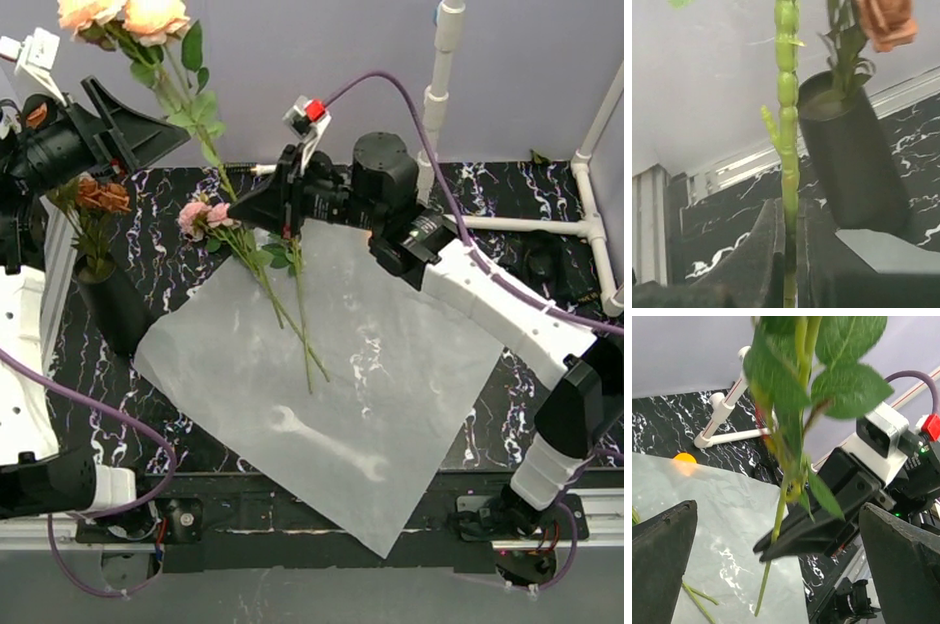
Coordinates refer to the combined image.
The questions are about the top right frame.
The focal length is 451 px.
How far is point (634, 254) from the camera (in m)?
0.680
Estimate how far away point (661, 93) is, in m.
0.686
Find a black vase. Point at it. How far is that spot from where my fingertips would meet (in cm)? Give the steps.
Where the fingertips would meet: at (793, 207), depth ≈ 14.9 cm
Black vase: at (856, 161), depth ≈ 45.8 cm
Forward = object depth - fingertip depth = 45.8 - 14.9 = 30.9 cm
Right of the fingertips ≈ 5.9 cm
Down from the fingertips ≈ -0.7 cm
Distance = √(forward² + right² + down²) = √(30.9² + 5.9² + (-0.7)²) = 31.5 cm
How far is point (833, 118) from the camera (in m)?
0.414
